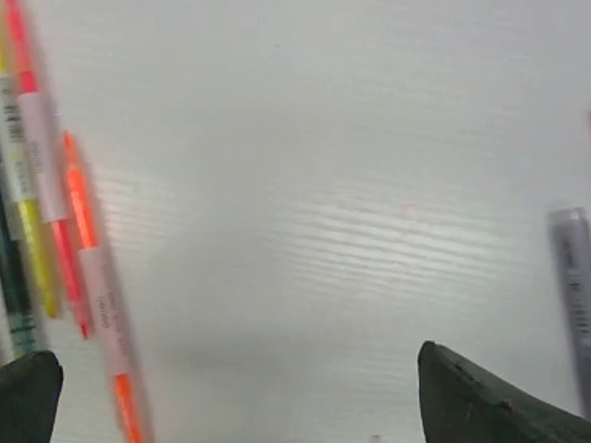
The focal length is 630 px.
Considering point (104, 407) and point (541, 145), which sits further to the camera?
point (541, 145)

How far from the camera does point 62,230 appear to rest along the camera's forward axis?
0.22m

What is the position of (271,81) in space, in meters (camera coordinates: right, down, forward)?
(-0.009, -0.052, 0.239)

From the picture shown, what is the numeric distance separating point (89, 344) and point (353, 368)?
0.328 ft

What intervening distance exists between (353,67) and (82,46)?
0.333ft

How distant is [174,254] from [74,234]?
37mm

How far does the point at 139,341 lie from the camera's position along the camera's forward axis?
22.7 cm

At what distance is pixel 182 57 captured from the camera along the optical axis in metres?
0.24

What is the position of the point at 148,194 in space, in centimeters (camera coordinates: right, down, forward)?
(-5.5, -1.0, 23.2)

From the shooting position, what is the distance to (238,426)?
0.747 ft

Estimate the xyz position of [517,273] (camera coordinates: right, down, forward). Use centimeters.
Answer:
(8.4, 2.0, 24.0)

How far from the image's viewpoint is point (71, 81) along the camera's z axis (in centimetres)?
23.2

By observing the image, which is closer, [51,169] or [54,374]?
[54,374]

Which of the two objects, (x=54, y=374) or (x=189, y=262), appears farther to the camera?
(x=189, y=262)

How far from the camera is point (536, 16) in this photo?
249 mm

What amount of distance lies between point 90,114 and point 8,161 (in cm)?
3.5

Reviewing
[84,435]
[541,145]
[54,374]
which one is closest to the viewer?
[54,374]

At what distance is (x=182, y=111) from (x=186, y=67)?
0.02 metres

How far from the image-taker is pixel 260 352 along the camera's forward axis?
230mm

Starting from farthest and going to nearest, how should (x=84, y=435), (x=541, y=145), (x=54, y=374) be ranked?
(x=541, y=145) > (x=84, y=435) > (x=54, y=374)

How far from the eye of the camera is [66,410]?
22.3 cm

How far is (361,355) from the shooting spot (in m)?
0.23

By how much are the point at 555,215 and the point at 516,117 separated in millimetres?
40
